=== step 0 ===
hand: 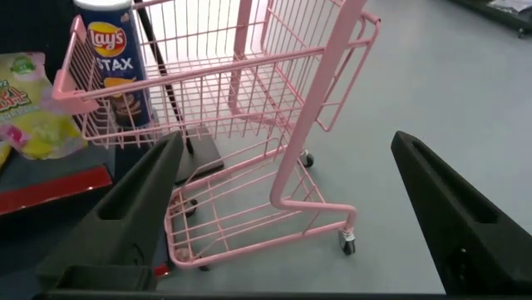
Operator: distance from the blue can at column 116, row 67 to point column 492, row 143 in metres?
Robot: 1.70 m
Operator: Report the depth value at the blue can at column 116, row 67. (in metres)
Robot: 0.40 m
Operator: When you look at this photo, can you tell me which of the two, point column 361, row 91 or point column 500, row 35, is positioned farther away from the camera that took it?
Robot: point column 500, row 35
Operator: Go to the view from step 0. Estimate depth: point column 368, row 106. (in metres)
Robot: 1.51 m
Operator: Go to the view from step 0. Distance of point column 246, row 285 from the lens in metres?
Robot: 0.92 m
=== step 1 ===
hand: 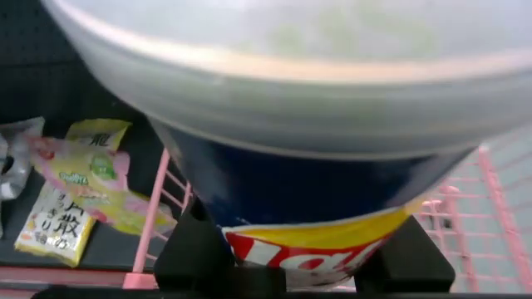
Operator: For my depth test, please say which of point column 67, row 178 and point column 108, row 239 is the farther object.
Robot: point column 108, row 239
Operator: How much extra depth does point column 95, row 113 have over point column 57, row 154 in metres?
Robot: 0.21 m
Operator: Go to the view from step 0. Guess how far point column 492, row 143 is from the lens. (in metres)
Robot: 1.39 m
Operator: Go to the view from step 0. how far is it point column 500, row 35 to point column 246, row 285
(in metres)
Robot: 2.52 m
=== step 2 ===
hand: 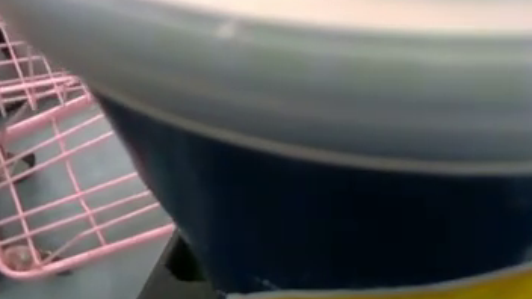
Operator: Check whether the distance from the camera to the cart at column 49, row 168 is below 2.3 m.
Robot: yes
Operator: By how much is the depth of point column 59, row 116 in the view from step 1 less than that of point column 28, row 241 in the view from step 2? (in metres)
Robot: 0.34 m
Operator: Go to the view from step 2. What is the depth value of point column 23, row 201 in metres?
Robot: 0.99 m
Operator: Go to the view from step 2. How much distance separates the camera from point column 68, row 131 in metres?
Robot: 1.07 m
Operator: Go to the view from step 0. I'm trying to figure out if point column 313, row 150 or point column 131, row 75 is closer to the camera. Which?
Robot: point column 131, row 75
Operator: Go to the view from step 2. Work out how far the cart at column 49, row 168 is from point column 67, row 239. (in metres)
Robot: 0.16 m
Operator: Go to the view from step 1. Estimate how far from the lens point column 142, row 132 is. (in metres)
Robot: 0.56 m
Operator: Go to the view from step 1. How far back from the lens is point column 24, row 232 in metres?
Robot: 0.46 m
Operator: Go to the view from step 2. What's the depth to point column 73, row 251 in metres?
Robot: 0.97 m
